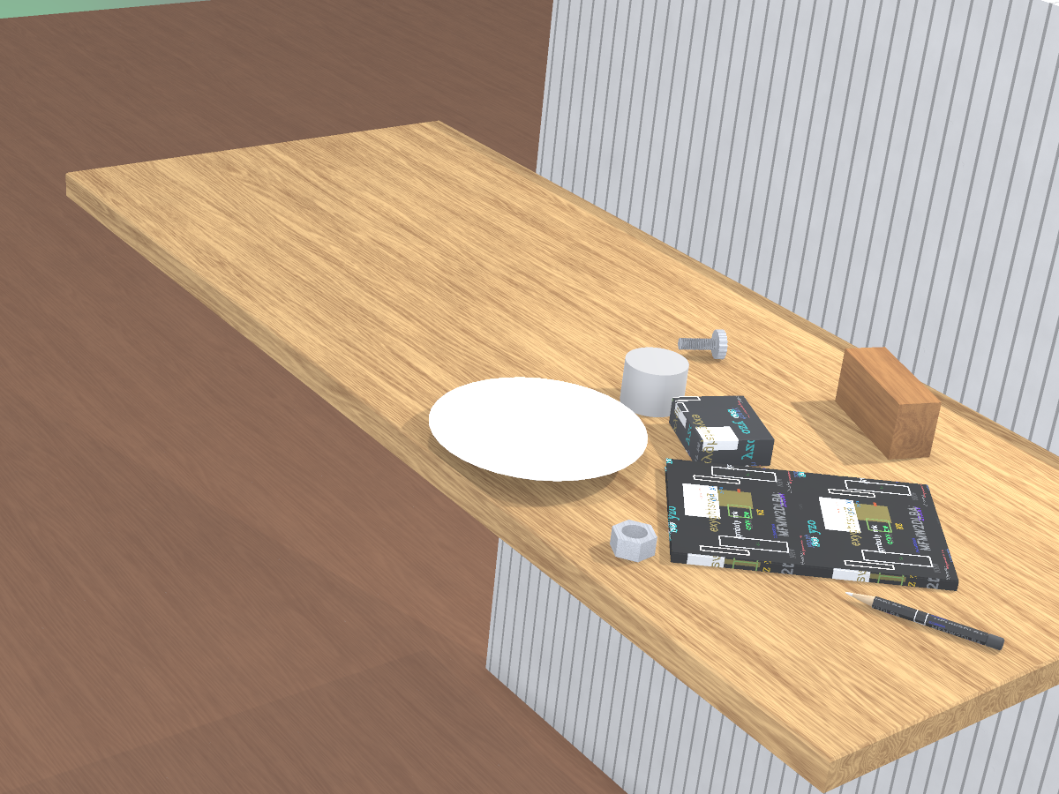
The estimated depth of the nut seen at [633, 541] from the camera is 1.42 metres.
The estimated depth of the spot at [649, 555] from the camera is 1.43 metres.
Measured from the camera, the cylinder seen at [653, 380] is 1.63 metres away.
